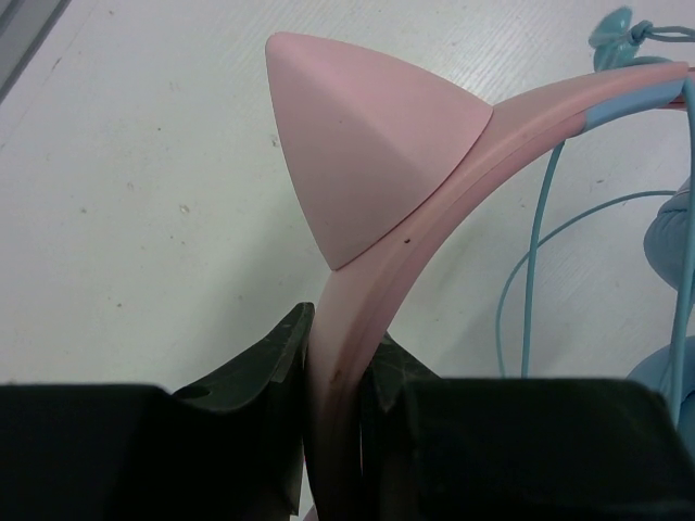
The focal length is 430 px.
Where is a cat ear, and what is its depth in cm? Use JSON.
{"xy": [375, 129], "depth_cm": 7.8}
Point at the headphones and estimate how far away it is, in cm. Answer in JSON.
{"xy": [394, 152], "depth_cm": 7.7}
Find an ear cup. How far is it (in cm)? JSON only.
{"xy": [665, 238], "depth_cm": 13.0}
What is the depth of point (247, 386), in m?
0.077
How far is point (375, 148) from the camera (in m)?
0.078
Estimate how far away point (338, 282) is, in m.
0.095
